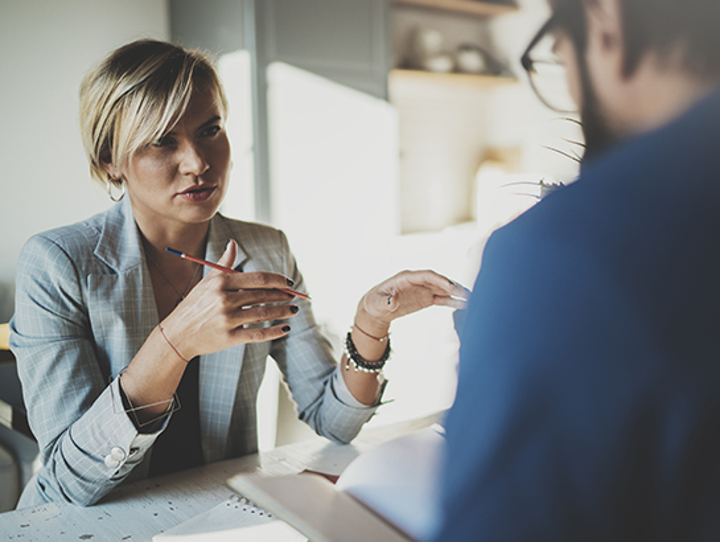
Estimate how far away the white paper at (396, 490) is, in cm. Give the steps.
Endpoints: (424, 428), (424, 541)
Physical size ≈ 12.6 cm
Size in the image = 541 - 428 = 113 px
Focal length ≈ 610 px
Distance from the camera = focal length * physical size / size in the image = 610 * 12.6 / 113 = 68.0 cm
